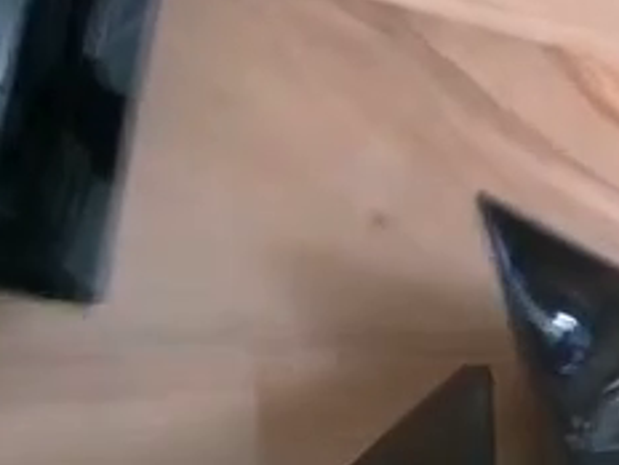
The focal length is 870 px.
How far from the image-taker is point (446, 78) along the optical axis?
0.12m

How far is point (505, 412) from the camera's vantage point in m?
0.12

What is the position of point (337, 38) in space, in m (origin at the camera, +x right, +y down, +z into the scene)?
(0.004, -0.025, 0.117)

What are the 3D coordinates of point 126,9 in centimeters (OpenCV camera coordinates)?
(-1.7, -2.1, 8.8)

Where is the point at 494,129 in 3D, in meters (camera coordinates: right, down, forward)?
(0.028, -0.015, 0.128)

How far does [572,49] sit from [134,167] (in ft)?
0.25

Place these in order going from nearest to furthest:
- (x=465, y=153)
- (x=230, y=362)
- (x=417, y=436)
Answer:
(x=417, y=436), (x=230, y=362), (x=465, y=153)

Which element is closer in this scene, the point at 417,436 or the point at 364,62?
the point at 417,436

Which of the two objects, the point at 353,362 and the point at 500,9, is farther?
the point at 500,9

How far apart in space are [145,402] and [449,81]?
61 millimetres

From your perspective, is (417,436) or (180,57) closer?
(417,436)

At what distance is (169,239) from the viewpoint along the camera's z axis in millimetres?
102

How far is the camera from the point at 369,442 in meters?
0.11

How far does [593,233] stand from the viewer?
136 mm

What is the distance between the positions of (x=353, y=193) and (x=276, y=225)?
0.01m

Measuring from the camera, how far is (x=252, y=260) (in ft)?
0.35

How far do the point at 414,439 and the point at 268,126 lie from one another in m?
0.05

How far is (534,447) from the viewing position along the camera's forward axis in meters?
0.12

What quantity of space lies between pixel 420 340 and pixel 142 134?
4.4 centimetres

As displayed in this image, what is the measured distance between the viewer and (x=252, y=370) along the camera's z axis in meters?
0.10

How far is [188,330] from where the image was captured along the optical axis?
0.335 feet

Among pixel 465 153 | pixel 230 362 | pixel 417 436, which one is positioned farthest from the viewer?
pixel 465 153

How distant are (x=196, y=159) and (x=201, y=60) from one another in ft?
0.04
